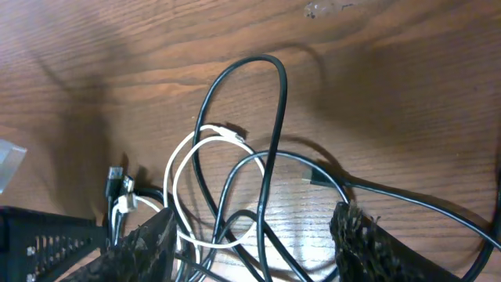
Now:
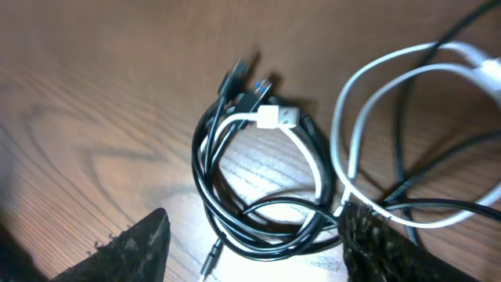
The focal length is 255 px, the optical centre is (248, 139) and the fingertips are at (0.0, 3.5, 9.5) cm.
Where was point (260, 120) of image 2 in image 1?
[120, 208]
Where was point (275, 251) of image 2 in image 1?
out of view
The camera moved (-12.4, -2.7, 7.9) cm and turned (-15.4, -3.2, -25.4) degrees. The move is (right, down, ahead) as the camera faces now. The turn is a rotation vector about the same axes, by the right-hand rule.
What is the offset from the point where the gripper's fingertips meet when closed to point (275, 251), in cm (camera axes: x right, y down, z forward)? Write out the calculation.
In image 1: out of view, so can't triangulate
Depth ~ 17.6 cm
Right of the camera = (x - centre x) * depth / focal length = (275 - 248) * 17.6 / 255 = 1.9 cm
Down from the camera = (y - centre y) * depth / focal length = (251 - 139) * 17.6 / 255 = 7.7 cm
From the fingertips = (right, down, depth) - fingertips = (1.9, 7.7, 17.6) - (0.0, 3.5, 9.5) = (1.9, 4.2, 8.1) cm
Between the fingers? no
